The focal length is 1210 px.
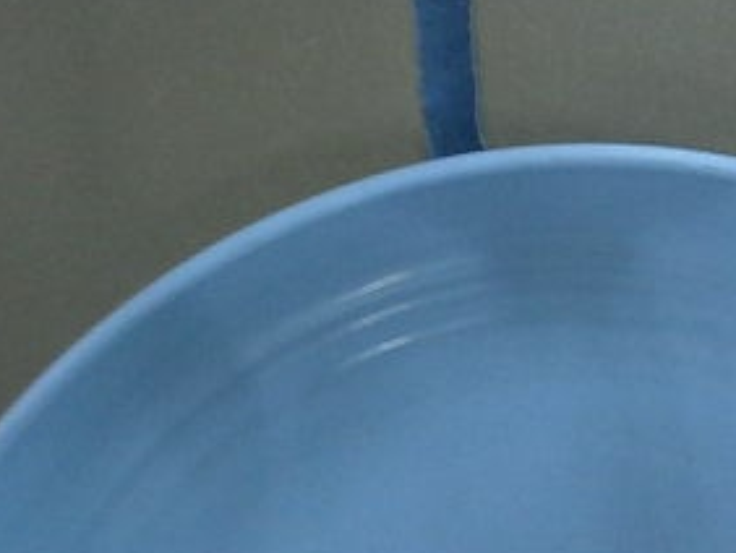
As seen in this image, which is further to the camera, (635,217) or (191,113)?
(191,113)

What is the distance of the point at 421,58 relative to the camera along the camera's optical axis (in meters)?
0.19

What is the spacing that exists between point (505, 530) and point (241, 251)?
0.06 m

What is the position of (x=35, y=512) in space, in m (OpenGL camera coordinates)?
(-0.044, -0.031, -0.169)

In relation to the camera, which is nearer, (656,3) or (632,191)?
(632,191)

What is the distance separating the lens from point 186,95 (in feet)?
0.63

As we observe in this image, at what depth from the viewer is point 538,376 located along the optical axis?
7.07 inches

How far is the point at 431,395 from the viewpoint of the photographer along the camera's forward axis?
18.0 centimetres

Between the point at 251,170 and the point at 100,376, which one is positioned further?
the point at 251,170

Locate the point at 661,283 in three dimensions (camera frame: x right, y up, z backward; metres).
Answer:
(0.043, -0.001, -0.174)

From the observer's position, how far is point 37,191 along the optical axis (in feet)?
0.63

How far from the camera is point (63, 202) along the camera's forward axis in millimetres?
192

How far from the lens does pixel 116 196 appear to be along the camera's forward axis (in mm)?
191

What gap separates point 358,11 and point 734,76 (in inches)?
2.40

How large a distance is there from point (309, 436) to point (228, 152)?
4.6cm

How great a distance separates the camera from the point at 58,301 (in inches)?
7.48

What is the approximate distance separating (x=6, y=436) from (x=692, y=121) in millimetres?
110

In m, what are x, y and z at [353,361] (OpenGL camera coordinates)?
(-0.002, -0.012, -0.179)

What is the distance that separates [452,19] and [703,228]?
0.05 metres

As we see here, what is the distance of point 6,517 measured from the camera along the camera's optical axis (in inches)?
6.58

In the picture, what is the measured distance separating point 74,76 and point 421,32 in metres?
0.06
